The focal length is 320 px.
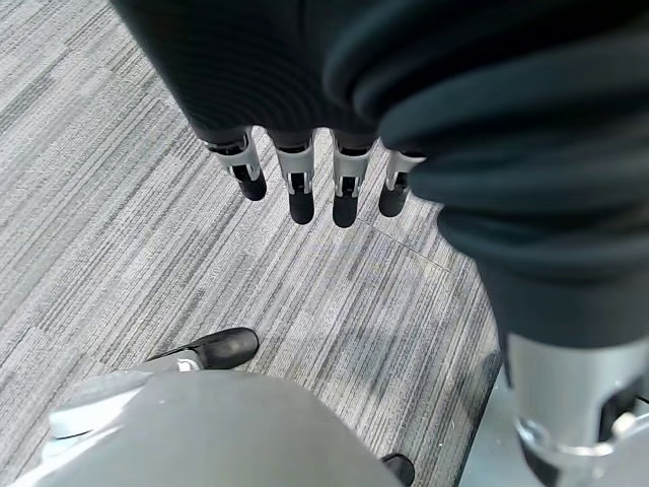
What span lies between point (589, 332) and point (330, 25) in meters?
0.098

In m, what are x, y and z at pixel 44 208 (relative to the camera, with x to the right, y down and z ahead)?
(-0.475, -0.089, 0.520)

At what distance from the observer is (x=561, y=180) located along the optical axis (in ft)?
0.212

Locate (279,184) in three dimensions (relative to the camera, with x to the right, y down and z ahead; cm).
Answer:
(-10.1, -14.9, 60.5)

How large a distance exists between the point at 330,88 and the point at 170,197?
56.4 centimetres

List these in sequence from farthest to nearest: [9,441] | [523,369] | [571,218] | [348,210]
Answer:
1. [9,441]
2. [348,210]
3. [523,369]
4. [571,218]

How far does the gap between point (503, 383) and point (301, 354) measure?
0.355m

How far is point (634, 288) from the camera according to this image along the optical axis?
0.073m

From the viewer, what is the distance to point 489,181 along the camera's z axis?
0.240 ft

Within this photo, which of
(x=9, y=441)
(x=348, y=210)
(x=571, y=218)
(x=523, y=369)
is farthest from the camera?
(x=9, y=441)

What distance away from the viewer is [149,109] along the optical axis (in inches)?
22.83

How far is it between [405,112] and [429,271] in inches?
23.16

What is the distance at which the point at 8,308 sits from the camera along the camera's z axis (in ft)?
1.595

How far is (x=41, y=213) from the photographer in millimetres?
518

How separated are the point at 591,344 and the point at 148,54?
14.2 centimetres

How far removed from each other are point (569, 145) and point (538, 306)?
1.69 inches

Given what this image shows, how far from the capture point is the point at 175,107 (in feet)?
1.936

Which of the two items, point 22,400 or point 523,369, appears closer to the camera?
point 523,369

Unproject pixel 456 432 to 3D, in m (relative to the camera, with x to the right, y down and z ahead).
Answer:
(0.227, 0.311, 0.579)

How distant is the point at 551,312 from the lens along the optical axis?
0.085 meters

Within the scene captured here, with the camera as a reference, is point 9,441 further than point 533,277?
Yes

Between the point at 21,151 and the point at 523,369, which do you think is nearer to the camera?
the point at 523,369

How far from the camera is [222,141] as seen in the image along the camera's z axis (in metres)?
0.131
